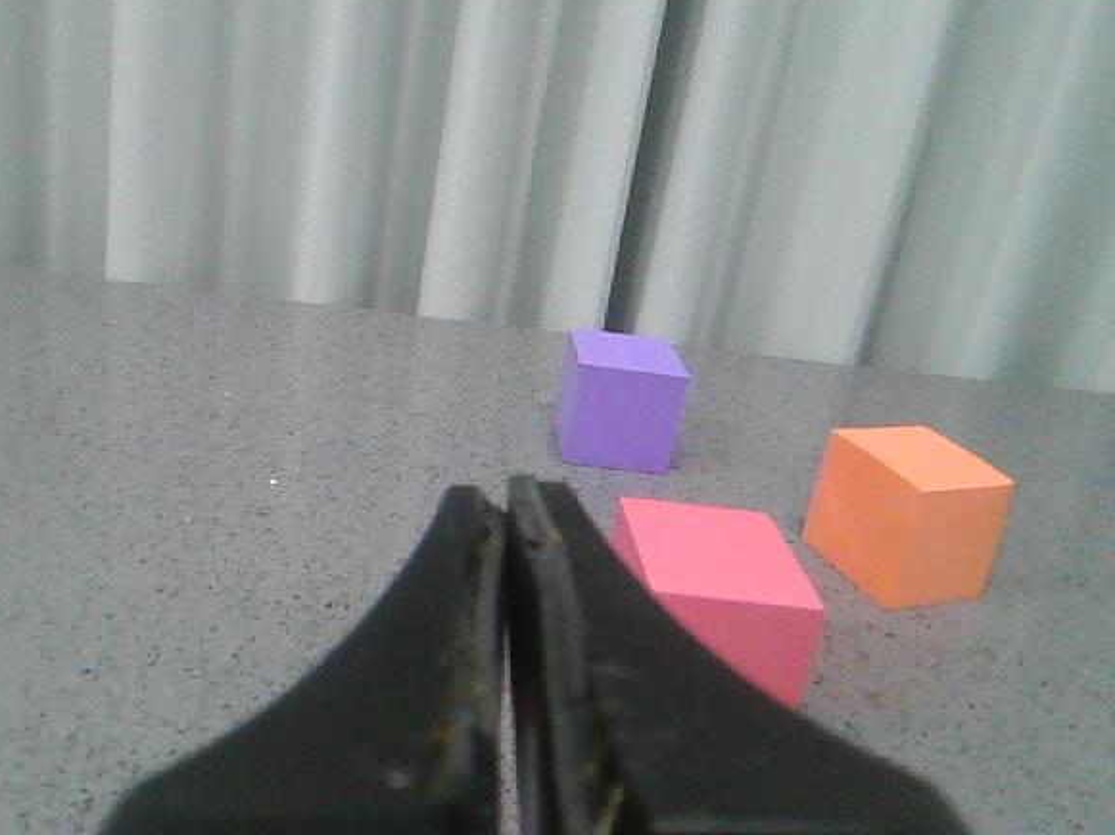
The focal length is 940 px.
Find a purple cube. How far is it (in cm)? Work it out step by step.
Location: (620, 400)
Opposite edges: (613, 468), (632, 335)
Size in the image = √((632 − 613)² + (468 − 335)²) = 134 px
Actual size ≈ 7.8 cm
Depth = focal length × actual size / size in the image = 940 × 7.8 / 134 = 54.7 cm
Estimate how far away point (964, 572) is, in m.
0.440
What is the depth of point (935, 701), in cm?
37.2
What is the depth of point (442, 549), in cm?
10.0
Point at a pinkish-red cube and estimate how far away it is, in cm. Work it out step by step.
Location: (722, 590)
Opposite edges: (654, 499), (814, 659)
Size in the image = √((814 − 654)² + (659 − 499)²) = 226 px
Actual size ≈ 7.8 cm
Depth = focal length × actual size / size in the image = 940 × 7.8 / 226 = 32.4 cm
